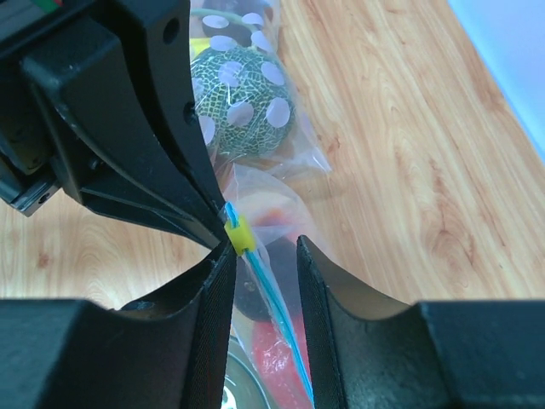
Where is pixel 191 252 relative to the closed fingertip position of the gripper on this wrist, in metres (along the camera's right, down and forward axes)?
(-0.082, 0.033, 0.206)

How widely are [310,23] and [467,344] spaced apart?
0.516 meters

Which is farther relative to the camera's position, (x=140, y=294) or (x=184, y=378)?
(x=140, y=294)

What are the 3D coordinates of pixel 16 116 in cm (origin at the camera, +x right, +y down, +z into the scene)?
(-6.5, -2.2, 8.4)

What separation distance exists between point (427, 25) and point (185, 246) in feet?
1.480

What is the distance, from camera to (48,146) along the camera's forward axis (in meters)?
0.107

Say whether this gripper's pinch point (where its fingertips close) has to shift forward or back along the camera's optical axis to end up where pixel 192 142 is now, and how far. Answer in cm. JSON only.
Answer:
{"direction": "back", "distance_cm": 2.1}

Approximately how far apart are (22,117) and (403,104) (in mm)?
424

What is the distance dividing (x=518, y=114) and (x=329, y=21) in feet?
0.915

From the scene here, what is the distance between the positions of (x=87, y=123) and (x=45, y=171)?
0.069 meters

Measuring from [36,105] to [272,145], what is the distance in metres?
0.236

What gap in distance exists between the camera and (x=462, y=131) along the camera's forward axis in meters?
0.407

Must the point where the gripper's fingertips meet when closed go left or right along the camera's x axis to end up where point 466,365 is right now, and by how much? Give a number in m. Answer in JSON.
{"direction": "right", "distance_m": 0.020}

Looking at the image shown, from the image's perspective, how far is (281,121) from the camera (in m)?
0.295

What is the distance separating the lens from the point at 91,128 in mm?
87

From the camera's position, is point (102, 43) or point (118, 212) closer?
point (102, 43)

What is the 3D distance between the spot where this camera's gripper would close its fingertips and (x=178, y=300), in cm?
7.1

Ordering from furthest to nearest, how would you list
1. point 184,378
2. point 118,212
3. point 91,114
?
1. point 118,212
2. point 91,114
3. point 184,378

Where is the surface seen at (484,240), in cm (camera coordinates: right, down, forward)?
(23.7, 4.1, 35.9)

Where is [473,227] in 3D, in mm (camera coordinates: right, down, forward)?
(228, 28, 364)

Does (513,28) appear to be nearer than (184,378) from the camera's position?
No

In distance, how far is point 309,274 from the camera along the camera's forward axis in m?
0.101

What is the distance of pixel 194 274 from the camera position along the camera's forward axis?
102 mm

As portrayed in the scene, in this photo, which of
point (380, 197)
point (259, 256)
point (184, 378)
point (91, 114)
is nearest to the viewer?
point (184, 378)

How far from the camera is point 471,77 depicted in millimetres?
436

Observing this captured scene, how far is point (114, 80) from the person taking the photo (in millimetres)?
86

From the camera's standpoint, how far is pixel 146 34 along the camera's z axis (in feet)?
0.285
